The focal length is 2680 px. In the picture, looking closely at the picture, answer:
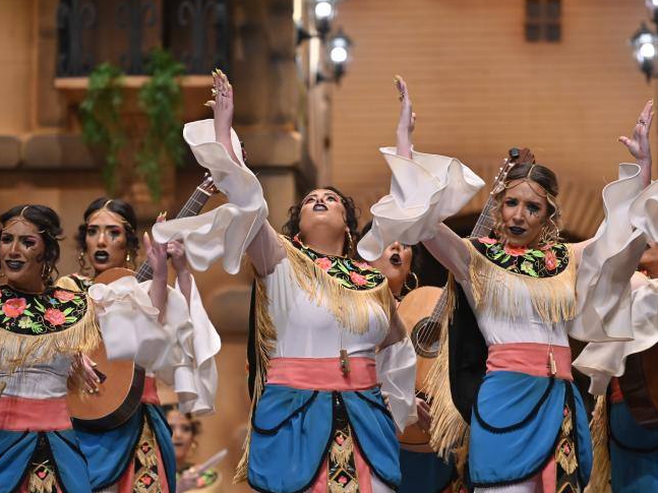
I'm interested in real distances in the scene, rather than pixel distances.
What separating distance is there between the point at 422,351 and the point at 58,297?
2044mm

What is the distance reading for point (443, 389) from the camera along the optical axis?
377 inches

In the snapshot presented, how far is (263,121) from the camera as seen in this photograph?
15.4 m

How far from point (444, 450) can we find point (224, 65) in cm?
555

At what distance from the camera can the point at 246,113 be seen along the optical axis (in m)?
15.4

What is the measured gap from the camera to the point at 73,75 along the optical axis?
594 inches

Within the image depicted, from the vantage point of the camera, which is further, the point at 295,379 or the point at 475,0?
the point at 475,0

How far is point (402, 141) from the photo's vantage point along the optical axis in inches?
350

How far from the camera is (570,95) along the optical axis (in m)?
22.2

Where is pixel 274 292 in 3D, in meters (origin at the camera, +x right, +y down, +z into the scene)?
(-0.18, 0.15, 8.93)

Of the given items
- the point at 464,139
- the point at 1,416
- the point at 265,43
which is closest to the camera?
the point at 1,416

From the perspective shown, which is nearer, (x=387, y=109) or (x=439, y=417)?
(x=439, y=417)

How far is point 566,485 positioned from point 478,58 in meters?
13.6

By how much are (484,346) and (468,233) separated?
518 inches

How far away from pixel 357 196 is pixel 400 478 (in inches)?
513

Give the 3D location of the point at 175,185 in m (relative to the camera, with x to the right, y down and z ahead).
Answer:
(-0.88, -0.35, 15.45)

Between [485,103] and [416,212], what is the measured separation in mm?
13543

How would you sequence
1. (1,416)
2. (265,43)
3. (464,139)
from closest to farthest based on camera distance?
(1,416), (265,43), (464,139)

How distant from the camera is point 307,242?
9433 mm

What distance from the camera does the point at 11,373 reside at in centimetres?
871

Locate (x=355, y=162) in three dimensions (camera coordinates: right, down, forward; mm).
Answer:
(218, -697, 22159)

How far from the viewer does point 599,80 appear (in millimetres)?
22175

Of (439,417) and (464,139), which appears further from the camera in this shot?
(464,139)
